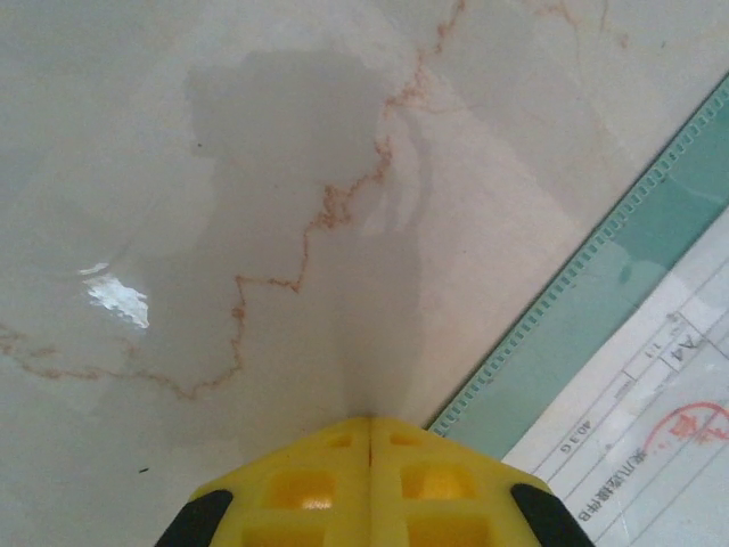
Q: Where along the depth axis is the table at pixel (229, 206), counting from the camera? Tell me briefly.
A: The z-distance from the camera to the table at pixel (229, 206) is 7.3 cm.
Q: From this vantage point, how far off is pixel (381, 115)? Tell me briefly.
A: Pixel (381, 115) has a depth from the camera of 7.3 cm.
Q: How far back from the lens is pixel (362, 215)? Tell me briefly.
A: Pixel (362, 215) has a depth from the camera of 7.7 cm.
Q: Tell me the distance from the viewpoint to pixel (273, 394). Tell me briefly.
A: From the lens, pixel (273, 394) is about 8.5 cm away.
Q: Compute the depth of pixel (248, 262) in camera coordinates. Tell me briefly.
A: The camera sees pixel (248, 262) at a depth of 7.7 cm.
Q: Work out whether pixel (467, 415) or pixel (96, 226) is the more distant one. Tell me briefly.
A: Comparing how far pixel (467, 415) and pixel (96, 226) are from the camera, the farther is pixel (467, 415).
